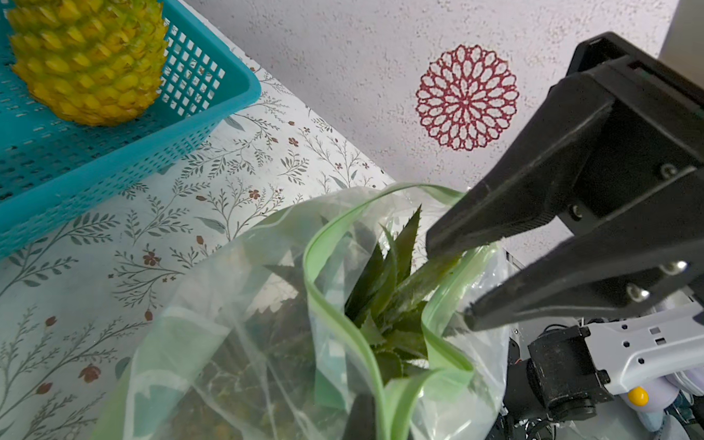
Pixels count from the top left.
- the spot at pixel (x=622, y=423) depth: 591 mm.
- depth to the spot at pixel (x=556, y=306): 118 mm.
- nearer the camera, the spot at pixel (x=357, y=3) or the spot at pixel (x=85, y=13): The spot at pixel (x=85, y=13).
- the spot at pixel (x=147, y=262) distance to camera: 329 mm.
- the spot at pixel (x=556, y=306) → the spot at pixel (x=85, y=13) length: 380 mm.
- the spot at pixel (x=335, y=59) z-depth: 622 mm.
